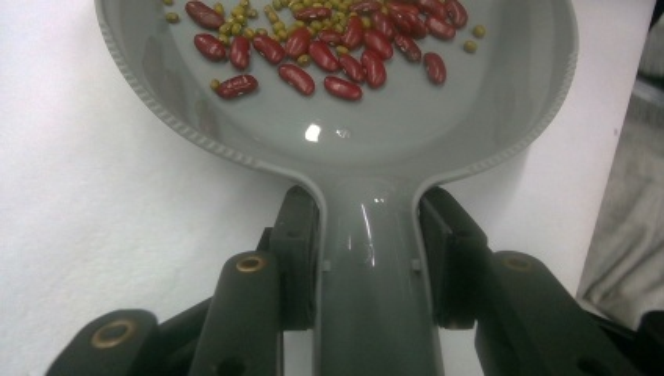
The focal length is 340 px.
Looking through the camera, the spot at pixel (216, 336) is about 53 millimeters away.
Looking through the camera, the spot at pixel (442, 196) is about 89 millimeters away.
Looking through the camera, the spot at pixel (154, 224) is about 122 millimeters away.
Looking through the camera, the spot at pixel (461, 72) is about 151 millimeters away.
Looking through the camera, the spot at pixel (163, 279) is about 115 millimeters away.
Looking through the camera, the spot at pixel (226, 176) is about 132 millimeters away.
